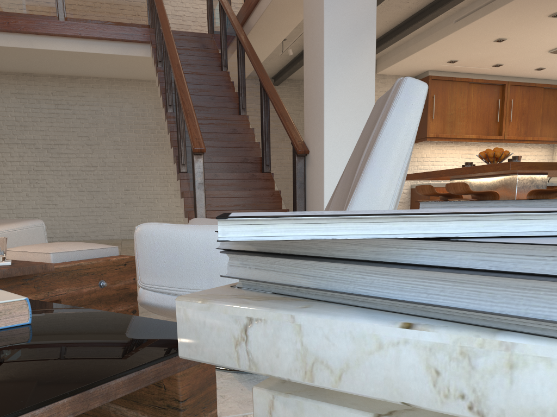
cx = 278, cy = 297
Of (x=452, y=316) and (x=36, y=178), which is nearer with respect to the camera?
(x=452, y=316)

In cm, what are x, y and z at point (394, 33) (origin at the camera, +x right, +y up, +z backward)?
(167, 380, -684)

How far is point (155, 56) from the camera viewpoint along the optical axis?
6.79 metres

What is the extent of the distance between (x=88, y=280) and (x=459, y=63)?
25.8 feet

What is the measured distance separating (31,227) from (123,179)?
6.47 meters

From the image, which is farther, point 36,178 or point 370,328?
point 36,178

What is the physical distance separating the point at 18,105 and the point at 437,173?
7104 millimetres

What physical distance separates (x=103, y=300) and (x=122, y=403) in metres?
1.29

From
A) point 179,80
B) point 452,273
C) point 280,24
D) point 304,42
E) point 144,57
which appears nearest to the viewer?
point 452,273

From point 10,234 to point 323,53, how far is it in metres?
2.61

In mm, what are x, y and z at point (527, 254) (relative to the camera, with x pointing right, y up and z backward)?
(143, 24, -272)

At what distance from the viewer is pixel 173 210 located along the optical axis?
9.17m

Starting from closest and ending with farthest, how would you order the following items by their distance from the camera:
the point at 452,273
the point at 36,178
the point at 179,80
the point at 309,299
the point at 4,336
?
the point at 452,273 < the point at 309,299 < the point at 4,336 < the point at 179,80 < the point at 36,178

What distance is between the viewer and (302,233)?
1.01 feet

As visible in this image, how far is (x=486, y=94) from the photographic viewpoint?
861cm

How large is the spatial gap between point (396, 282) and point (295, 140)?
160 inches

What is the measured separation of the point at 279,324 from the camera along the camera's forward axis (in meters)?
0.36

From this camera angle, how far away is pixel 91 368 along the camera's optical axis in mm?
703

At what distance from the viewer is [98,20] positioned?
274 inches

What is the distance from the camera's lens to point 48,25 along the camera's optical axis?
674 cm

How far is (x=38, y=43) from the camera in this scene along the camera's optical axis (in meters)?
6.84

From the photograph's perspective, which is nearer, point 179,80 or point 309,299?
point 309,299

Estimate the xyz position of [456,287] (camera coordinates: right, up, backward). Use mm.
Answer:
(113, 6, -301)
